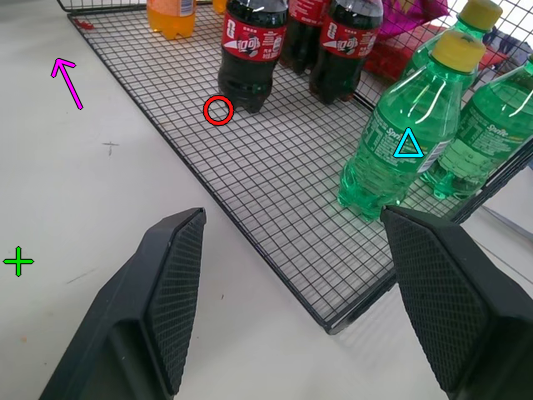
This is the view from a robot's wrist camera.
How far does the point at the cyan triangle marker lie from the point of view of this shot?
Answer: The depth is 24.1 cm.
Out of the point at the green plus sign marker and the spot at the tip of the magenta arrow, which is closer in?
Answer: Should be the point at the green plus sign marker.
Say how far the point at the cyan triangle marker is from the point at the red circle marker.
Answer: About 21.8 cm apart.
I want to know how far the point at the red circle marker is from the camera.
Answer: I'd say 37.8 cm.
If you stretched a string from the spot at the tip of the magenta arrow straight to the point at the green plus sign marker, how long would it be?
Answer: Just about 25.6 cm.
